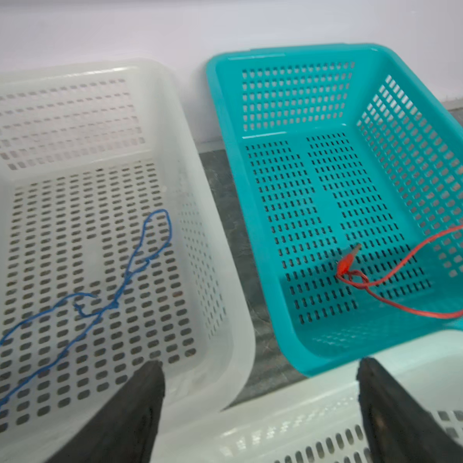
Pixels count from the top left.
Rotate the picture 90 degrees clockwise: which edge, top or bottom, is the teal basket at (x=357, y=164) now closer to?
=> bottom
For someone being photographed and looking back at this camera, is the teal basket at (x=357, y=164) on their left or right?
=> left
